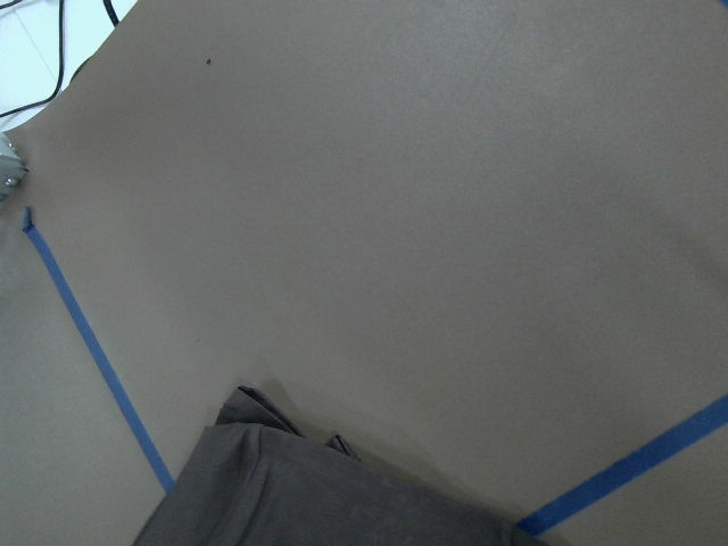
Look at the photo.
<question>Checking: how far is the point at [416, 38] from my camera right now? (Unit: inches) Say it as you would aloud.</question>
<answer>Eleven inches.</answer>
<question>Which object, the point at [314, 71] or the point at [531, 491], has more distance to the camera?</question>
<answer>The point at [314, 71].</answer>
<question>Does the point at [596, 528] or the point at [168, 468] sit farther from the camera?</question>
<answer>The point at [168, 468].</answer>
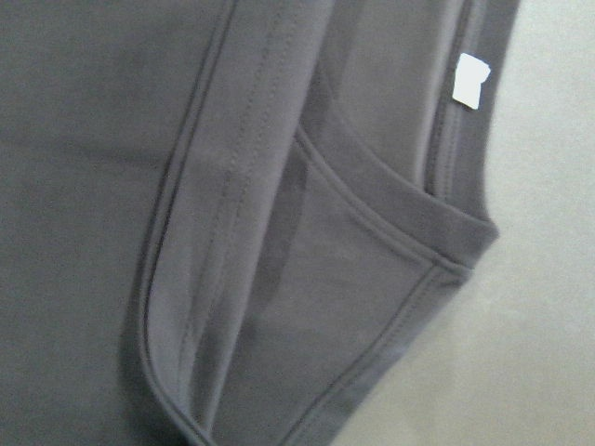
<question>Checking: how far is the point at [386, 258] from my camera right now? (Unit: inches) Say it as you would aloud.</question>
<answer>Six inches.</answer>
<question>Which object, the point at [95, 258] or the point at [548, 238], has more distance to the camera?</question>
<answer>The point at [548, 238].</answer>
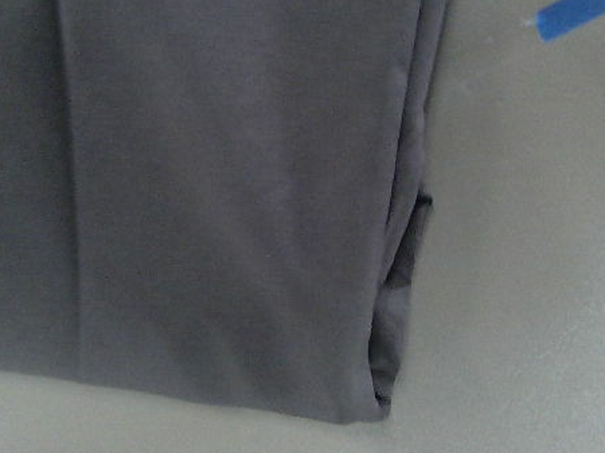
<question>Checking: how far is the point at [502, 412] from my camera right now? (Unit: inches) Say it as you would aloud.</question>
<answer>Nine inches.</answer>
